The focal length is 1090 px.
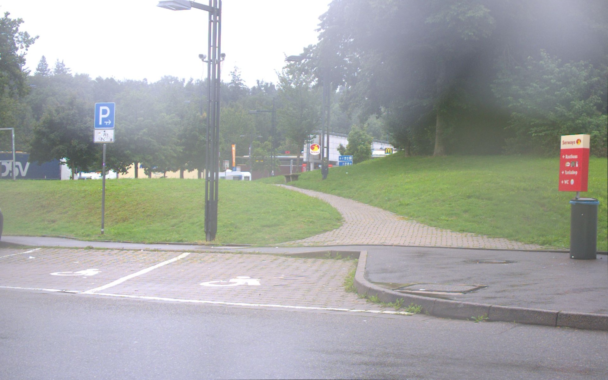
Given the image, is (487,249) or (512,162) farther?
(512,162)

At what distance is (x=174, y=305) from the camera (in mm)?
13303

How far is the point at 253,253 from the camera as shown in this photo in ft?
66.2

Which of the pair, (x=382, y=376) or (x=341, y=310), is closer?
(x=382, y=376)

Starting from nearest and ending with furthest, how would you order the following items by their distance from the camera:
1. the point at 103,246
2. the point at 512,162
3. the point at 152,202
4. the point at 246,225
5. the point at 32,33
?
the point at 103,246 < the point at 246,225 < the point at 152,202 < the point at 512,162 < the point at 32,33

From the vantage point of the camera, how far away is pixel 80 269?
18.3 metres

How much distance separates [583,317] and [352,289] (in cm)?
439

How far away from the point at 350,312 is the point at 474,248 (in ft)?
25.0

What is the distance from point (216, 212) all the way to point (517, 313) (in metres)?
12.9

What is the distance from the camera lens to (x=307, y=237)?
23.2 m

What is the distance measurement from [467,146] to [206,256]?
32.1 metres

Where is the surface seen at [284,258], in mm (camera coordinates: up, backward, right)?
(-1282, -19224, -310)

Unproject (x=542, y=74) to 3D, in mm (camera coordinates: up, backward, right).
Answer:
(4271, -41756, 9262)

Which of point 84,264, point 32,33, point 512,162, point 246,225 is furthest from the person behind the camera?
point 32,33

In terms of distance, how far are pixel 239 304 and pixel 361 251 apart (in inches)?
225

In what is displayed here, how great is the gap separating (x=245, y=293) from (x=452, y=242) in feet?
23.7

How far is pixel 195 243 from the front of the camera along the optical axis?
2315 cm

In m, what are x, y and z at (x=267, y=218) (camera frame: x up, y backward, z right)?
(-0.76, -25.58, -0.81)

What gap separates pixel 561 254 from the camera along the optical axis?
735 inches

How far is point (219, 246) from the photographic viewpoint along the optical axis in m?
22.7

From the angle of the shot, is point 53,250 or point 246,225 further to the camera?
point 246,225

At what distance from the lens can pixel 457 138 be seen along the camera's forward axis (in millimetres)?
46098

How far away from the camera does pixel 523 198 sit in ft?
94.1
